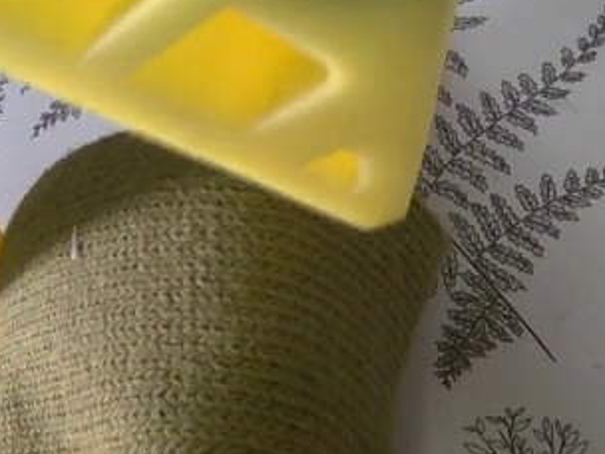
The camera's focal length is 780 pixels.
[request] How far away from the viewer does pixel (x=584, y=419) sit? No need to be exact.
[reply] 116 mm
[request] Depth estimate for pixel (x=500, y=383), please. No need to be exact.
[reply] 120 mm
[request] Is the separation between pixel (x=391, y=319) and the camera under 200 mm? Return a boolean.
[reply] true
[request] How far away from the viewer does pixel (x=305, y=453) sit? No need to be exact.
[reply] 80 mm
[request] distance from pixel (x=369, y=263) to pixel (x=602, y=425)? No need to be exact.
[reply] 48 mm
[request] Find the real distance, not the image one, between pixel (x=391, y=319) and pixel (x=500, y=383). No need to be exact.
[reply] 34 mm
